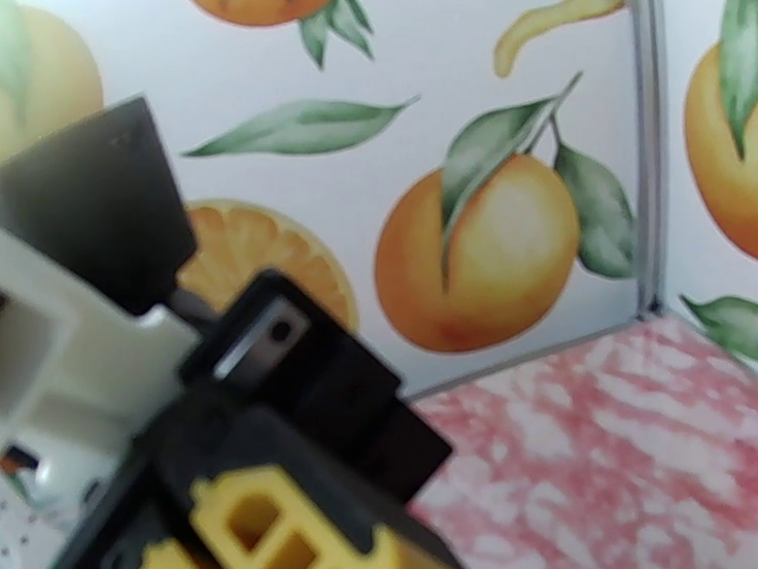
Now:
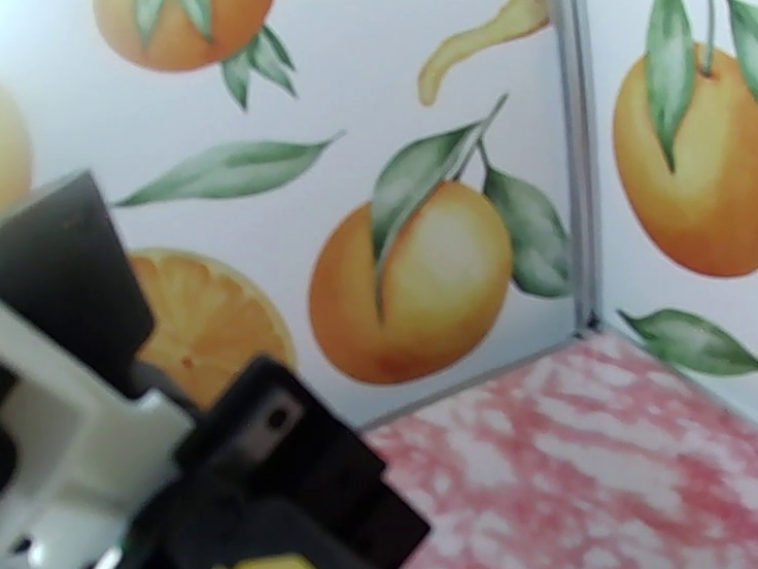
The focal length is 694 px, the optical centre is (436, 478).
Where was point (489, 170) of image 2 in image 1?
[561, 146]
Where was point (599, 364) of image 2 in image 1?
[660, 346]
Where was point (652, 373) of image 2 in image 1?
[712, 359]
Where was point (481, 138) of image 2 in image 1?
[554, 114]
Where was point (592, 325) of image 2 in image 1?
[654, 308]
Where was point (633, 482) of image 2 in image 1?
[690, 463]
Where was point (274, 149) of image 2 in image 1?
[348, 110]
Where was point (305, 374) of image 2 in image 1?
[365, 335]
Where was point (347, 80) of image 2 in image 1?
[424, 47]
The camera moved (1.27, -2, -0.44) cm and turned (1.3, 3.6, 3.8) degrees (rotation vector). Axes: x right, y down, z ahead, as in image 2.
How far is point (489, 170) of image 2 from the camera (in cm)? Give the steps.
In image 1: (561, 146)
Lens distortion: too large to triangulate
Estimated depth ≈ 77.7 cm
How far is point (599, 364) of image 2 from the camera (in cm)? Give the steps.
In image 1: (660, 346)
Lens distortion: too large to triangulate
Estimated depth ≈ 84.1 cm
